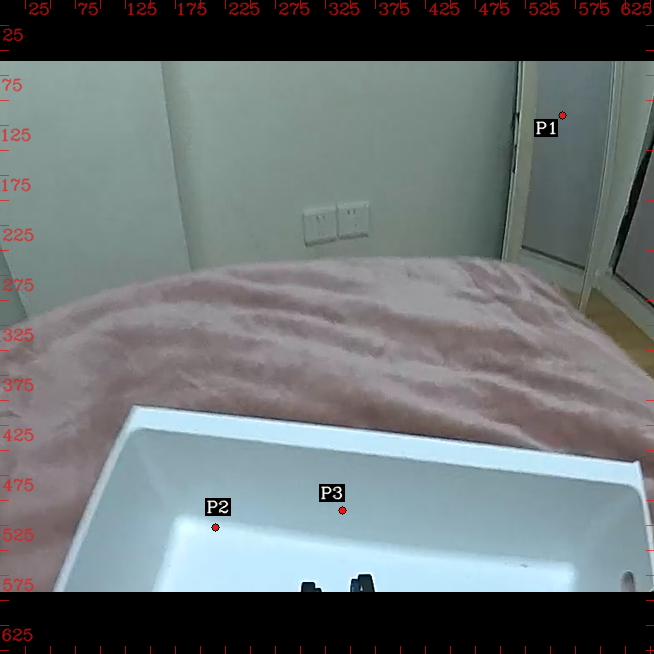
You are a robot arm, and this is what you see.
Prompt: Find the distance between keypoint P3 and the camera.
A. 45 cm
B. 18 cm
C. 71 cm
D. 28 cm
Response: D. 28 cm

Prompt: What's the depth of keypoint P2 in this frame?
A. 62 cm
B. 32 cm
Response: B. 32 cm

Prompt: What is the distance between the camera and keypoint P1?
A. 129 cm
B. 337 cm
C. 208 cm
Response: A. 129 cm

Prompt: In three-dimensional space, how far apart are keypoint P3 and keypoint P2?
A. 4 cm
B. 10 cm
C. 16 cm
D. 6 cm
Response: B. 10 cm

